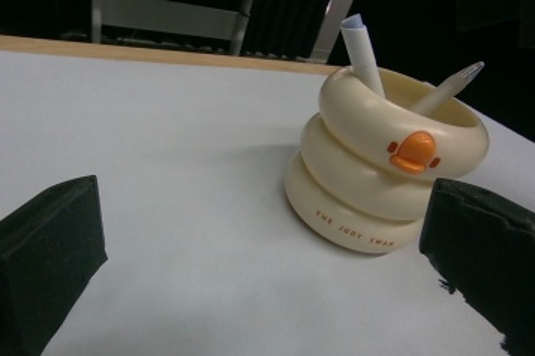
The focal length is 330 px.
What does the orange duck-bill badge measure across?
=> 1.7 centimetres
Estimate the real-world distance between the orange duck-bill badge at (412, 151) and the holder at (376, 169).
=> 2.3 centimetres
